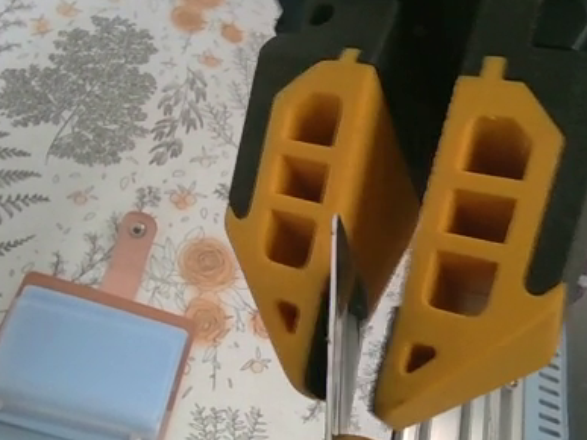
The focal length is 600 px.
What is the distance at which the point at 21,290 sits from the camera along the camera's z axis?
0.345 m

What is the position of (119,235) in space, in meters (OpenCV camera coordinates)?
(-0.113, 0.011, 0.391)

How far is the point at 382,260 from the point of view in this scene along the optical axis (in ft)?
0.441

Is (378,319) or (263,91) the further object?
(378,319)

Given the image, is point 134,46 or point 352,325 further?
point 134,46

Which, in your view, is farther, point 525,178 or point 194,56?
point 194,56

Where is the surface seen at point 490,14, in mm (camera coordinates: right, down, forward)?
(34, -36, 104)

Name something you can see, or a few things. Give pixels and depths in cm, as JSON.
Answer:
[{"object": "credit card", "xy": [334, 325], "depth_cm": 9.5}, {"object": "open card holder", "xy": [41, 439], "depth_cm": 30.2}]

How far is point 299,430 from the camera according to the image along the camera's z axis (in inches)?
14.03

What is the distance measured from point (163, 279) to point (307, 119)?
28.3 cm

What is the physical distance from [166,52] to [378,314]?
273 millimetres

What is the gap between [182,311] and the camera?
37.6cm

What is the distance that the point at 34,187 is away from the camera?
1.286 feet

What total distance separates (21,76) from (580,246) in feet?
1.422

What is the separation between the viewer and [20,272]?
35.8 centimetres

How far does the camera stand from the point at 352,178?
0.367 ft

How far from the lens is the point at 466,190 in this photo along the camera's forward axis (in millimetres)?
100

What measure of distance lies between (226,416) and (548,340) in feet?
0.911
